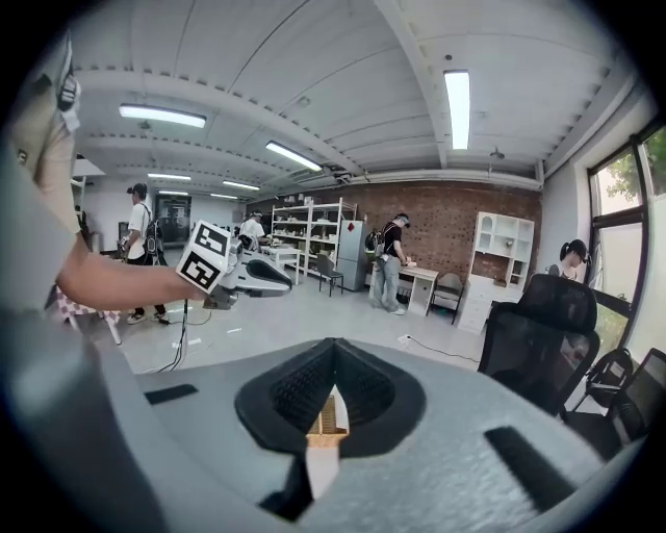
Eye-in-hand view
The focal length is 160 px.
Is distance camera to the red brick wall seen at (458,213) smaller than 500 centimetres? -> yes
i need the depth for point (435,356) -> 148 centimetres
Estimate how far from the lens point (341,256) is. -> 353 centimetres
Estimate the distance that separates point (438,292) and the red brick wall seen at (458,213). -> 153 centimetres
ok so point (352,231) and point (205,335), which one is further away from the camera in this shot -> point (352,231)
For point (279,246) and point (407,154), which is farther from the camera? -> point (279,246)
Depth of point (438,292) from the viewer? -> 247 centimetres
